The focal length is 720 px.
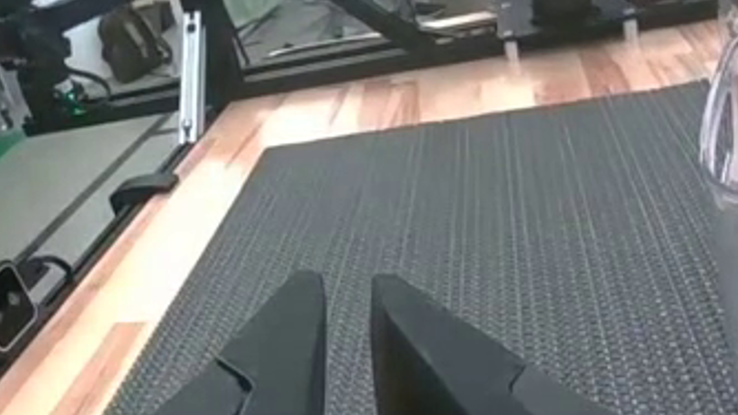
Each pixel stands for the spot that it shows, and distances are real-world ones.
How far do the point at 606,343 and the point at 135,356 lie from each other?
0.249 meters

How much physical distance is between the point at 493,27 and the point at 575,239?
1.225 feet

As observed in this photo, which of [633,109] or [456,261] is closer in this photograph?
[456,261]

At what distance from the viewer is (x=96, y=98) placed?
87.0 cm

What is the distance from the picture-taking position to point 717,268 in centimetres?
37.9

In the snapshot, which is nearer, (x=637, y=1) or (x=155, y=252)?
(x=155, y=252)

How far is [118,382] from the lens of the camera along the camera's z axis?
0.387 metres

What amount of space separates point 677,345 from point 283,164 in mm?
353

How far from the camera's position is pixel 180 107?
79.7cm

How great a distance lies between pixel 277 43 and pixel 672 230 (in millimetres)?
594

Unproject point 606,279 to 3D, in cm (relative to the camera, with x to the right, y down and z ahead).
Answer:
(11.9, 3.6, 38.7)

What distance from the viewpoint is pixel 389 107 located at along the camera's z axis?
2.219ft

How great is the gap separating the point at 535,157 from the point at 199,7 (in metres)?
0.413

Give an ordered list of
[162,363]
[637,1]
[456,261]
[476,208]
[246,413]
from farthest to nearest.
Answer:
[637,1]
[476,208]
[456,261]
[162,363]
[246,413]

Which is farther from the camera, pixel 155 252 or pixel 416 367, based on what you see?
pixel 155 252

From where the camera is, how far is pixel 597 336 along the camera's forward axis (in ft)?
1.151

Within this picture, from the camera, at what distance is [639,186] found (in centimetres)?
46.2

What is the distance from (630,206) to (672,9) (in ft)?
1.122

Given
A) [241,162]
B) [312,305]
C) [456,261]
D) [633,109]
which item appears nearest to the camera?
[312,305]

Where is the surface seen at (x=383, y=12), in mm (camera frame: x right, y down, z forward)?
(12, -199, 730)

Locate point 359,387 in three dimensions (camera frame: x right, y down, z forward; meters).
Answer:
(-0.006, 0.085, 0.349)

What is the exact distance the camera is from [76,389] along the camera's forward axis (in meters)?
0.388

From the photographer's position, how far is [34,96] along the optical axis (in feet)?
2.737
